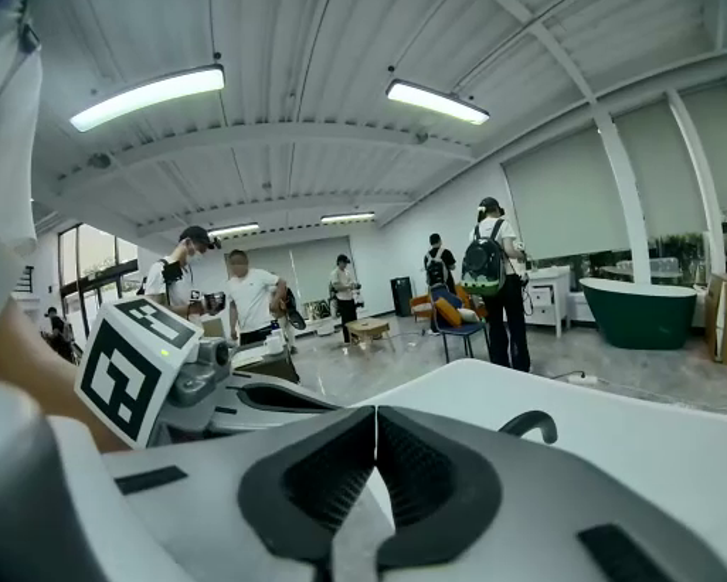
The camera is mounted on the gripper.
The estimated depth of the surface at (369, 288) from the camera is 491.9 centimetres.
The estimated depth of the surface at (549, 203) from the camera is 225.8 centimetres.
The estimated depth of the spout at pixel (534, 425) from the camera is 18.6 centimetres.
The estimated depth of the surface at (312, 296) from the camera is 478.0 centimetres.
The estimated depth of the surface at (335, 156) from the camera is 268.8 centimetres.
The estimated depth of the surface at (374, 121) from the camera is 210.0 centimetres.
